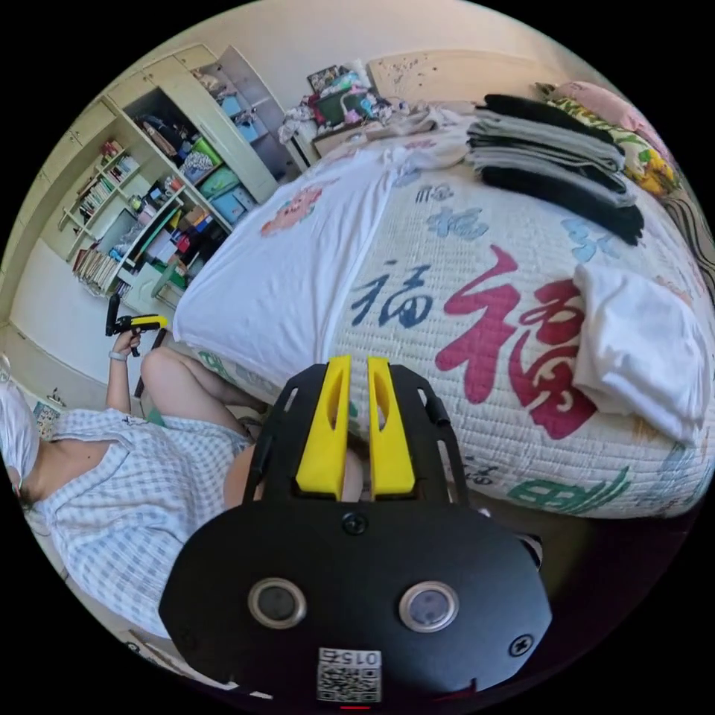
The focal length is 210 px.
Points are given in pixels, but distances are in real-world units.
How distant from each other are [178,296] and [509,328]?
213.4 cm

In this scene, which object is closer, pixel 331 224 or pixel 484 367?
pixel 484 367

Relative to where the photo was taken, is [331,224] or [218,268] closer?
[331,224]

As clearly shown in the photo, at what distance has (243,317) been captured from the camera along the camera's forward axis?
30.9 centimetres

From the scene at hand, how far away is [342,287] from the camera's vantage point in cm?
25.1

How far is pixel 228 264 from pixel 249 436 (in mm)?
519

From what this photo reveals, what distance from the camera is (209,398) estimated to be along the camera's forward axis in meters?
0.532

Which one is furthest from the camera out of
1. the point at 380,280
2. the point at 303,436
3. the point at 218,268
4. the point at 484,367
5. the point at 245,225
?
the point at 245,225

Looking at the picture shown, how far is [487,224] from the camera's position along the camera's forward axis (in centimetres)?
20.2

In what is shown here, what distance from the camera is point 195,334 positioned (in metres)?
0.377

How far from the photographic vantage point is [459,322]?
0.177 m

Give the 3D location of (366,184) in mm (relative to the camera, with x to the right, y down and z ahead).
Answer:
(18, -379, 351)

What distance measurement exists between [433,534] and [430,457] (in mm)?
27

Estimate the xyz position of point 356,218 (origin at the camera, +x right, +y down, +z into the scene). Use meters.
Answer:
(-0.004, -0.245, 0.308)

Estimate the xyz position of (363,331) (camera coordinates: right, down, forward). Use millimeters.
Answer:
(5, -32, 213)

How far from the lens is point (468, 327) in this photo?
17.2 centimetres

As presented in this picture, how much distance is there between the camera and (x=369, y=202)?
1.034 feet

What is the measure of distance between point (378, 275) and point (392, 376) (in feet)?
0.579

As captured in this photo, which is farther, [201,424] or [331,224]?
[201,424]

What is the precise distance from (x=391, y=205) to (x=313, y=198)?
0.252 metres

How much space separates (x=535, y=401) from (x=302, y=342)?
24.6 centimetres

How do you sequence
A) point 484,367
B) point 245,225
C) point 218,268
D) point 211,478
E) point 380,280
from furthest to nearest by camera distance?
point 245,225 → point 218,268 → point 211,478 → point 380,280 → point 484,367

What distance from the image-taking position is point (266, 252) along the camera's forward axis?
0.375 meters
